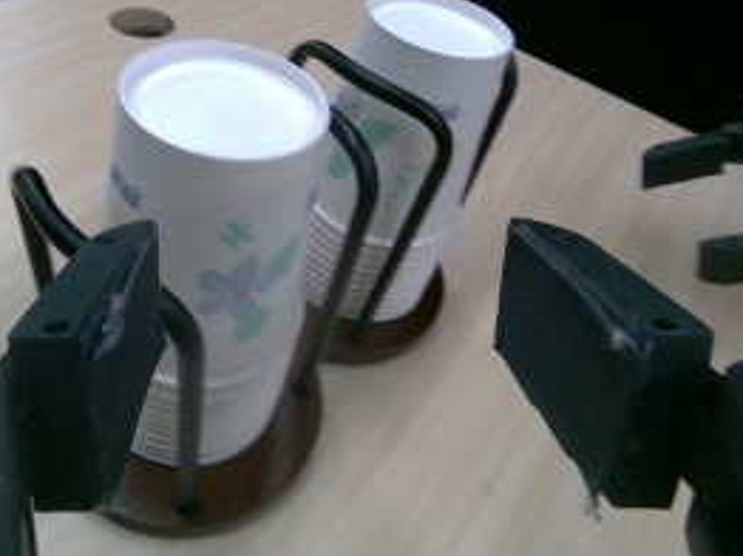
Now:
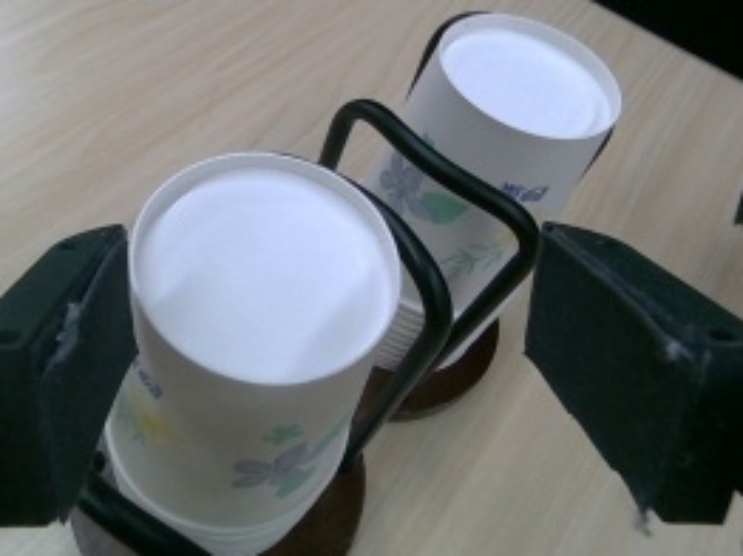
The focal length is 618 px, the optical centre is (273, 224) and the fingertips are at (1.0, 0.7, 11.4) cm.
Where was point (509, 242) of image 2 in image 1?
[430, 152]
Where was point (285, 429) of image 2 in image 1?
[238, 226]
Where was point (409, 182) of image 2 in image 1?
[352, 112]
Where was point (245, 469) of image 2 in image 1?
[206, 285]
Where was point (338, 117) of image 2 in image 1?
[294, 57]
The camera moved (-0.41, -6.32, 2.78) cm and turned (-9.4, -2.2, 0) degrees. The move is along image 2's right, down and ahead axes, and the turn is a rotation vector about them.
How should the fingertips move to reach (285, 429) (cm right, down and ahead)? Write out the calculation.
Same point in image 1: (238, 226)
Lens distortion: small
With the camera's turn undone = (238, 226) rotated by (9.4, 2.2, 0) degrees = (262, 124)
Shift in y = 124 − 429 = -305 px
Pixels from centre = 124 − 224 = -100 px
Depth = (focal length × move down − pixels from centre × move ahead) / shift = (618 × (-6.32) − (-100) × 2.78) / (-305) = (-3905.76 − (-278)) / (-305) = -3627.76 / (-305) = 11.9 cm
Right of the camera = (x − centre x) × depth / focal length = (285 − 273) × 11.9 / 618 = 0.2 cm
Down from the camera = (y − centre y) × depth / focal length = (429 − 224) × 11.9 / 618 = 3.9 cm
Offset = (right, down, depth) − fingertips = (0.2, 3.9, 11.9) − (1.0, 0.7, 11.4) = (-0.8, 3.2, 0.5) cm
Between the fingers? no
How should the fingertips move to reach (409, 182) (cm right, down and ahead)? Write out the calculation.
Same point in image 1: (352, 112)
Lens distortion: small
With the camera's turn undone = (352, 112) rotated by (9.4, 2.2, 0) degrees = (380, 2)
Shift in y = 2 − 182 = -180 px
Pixels from centre = 2 − 224 = -222 px
Depth = (focal length × move down − pixels from centre × move ahead) / shift = (618 × (-6.32) − (-222) × 2.78) / (-180) = (-3905.76 − (-617.16)) / (-180) = -3288.6 / (-180) = 18.3 cm
Right of the camera = (x − centre x) × depth / focal length = (409 − 273) × 18.3 / 618 = 4.0 cm
Down from the camera = (y − centre y) × depth / focal length = (182 − 224) × 18.3 / 618 = -1.2 cm
Offset = (right, down, depth) − fingertips = (4.0, -1.2, 18.3) − (1.0, 0.7, 11.4) = (3.0, -1.9, 6.9) cm
Between the fingers? no
